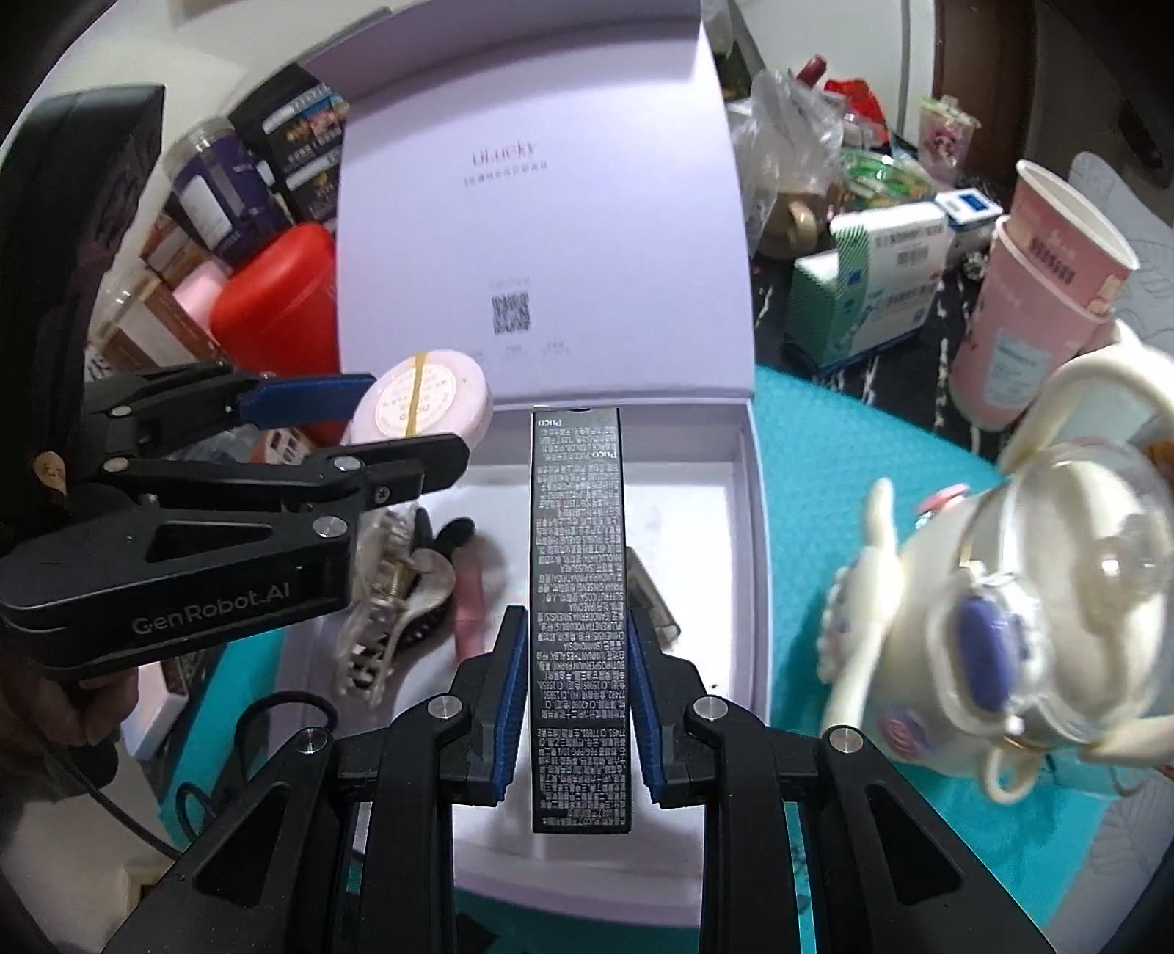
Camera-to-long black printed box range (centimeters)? Roughly 9.6 centimeters.
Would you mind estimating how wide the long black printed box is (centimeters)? Roughly 2.3 centimeters.
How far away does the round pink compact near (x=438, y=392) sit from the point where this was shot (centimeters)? Roughly 15.1 centimeters.
